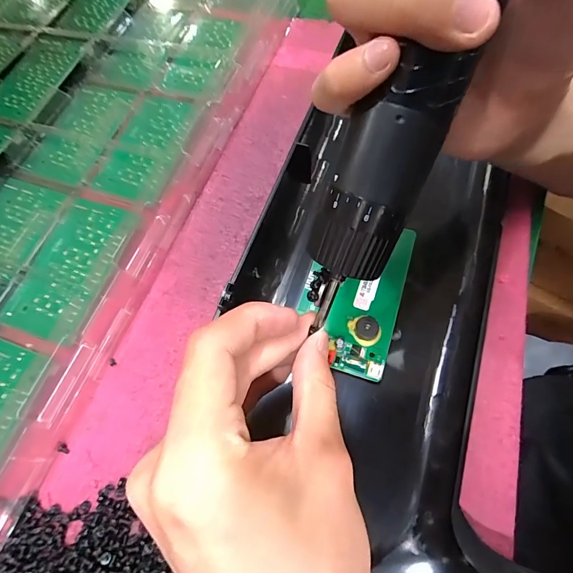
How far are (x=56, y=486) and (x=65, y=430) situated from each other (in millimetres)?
30

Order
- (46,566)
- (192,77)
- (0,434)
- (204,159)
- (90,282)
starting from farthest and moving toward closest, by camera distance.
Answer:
1. (192,77)
2. (204,159)
3. (90,282)
4. (0,434)
5. (46,566)

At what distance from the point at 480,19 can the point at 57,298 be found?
0.273m

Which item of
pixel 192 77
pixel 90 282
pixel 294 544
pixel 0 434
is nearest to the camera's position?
pixel 294 544

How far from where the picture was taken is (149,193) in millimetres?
288

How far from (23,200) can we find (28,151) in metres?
0.052

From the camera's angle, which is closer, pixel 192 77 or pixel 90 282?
pixel 90 282

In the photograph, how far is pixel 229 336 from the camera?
13.0 centimetres

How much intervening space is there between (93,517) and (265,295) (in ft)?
0.517

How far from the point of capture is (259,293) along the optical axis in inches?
9.76

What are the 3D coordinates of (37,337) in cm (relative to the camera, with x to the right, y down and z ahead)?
(-16.4, 3.4, 24.4)

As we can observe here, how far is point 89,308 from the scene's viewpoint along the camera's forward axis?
250mm

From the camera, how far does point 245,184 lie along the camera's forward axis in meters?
0.298

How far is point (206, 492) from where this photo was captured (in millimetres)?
101

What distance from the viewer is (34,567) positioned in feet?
0.633

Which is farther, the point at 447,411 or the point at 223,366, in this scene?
the point at 447,411

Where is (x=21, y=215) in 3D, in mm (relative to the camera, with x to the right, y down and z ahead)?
(-208, -55, 288)

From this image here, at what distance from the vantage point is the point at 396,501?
332mm

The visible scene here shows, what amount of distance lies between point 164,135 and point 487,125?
0.812 ft

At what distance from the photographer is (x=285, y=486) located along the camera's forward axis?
116 millimetres

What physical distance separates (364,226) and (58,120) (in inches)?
12.79

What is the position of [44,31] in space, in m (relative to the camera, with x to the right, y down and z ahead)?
(-0.242, -0.255, 0.366)

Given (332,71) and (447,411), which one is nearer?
(332,71)
